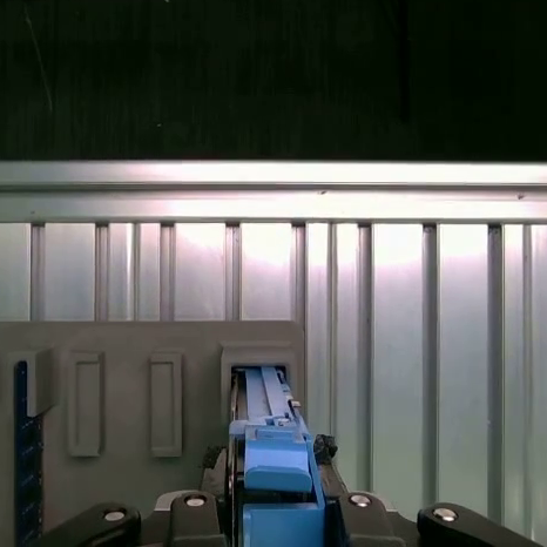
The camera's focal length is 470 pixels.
To pick up the grey slotted fixture block at [166, 382], how wide is it across? Roughly is fine.
2 cm
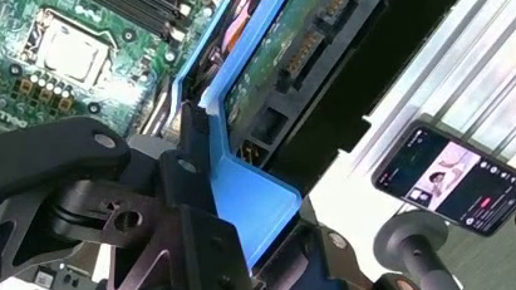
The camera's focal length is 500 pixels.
To pick up the phone, how wide is it across? Roughly is fine.
8 cm
